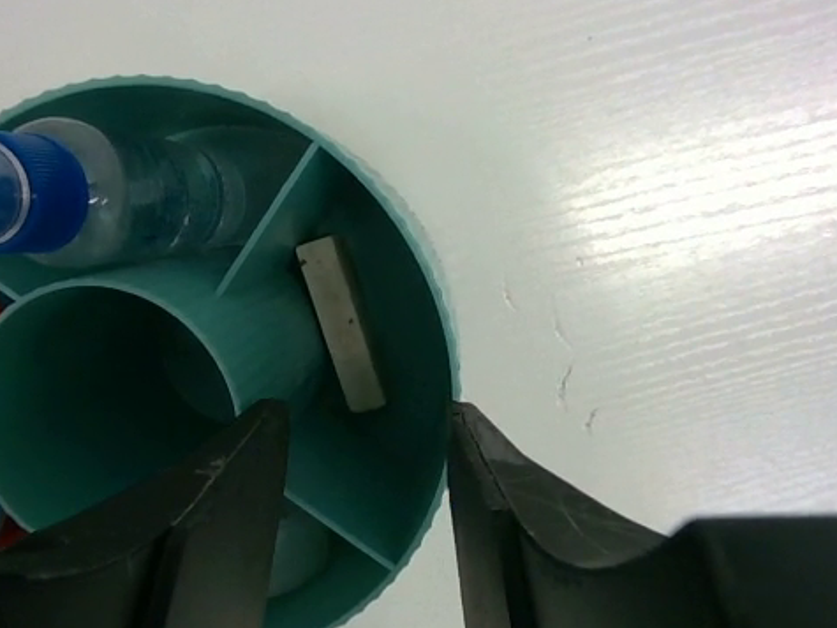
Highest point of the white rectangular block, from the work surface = 5.3 cm
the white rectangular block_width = 1.3 cm
